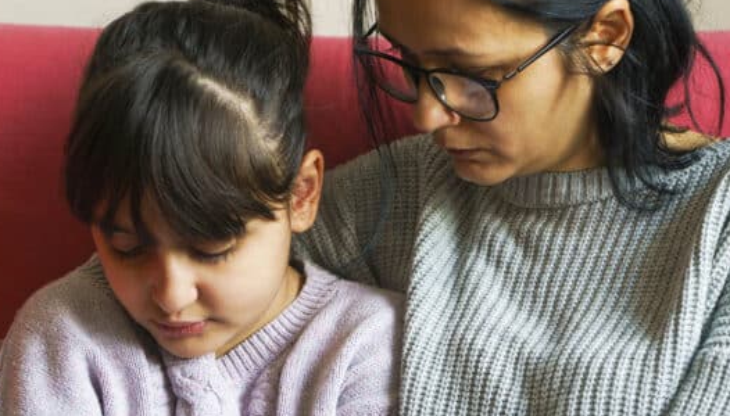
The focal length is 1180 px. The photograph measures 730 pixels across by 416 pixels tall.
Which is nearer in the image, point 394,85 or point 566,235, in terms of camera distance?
point 566,235

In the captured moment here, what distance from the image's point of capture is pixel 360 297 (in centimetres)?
125

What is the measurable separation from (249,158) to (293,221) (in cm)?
11

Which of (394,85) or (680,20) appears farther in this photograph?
(394,85)

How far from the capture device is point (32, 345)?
1210 millimetres

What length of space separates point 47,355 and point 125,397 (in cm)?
9

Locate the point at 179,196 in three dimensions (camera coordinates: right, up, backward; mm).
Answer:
(-162, 10, -1037)

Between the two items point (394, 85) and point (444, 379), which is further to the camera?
point (394, 85)

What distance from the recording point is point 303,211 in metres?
1.19

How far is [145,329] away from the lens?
122 cm

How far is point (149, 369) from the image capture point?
3.94 feet

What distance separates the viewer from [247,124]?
110cm

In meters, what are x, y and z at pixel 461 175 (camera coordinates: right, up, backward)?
(0.10, 0.03, -1.18)

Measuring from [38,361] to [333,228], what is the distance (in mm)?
359

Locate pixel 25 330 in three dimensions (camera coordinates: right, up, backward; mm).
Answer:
(-351, -127, -1224)

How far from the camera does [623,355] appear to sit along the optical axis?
43.3 inches

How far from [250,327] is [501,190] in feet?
1.00

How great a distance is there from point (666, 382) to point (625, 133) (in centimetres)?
25

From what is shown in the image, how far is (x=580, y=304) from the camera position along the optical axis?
1.17m

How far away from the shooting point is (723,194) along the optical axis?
1.11m

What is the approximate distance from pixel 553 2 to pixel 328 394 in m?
0.43
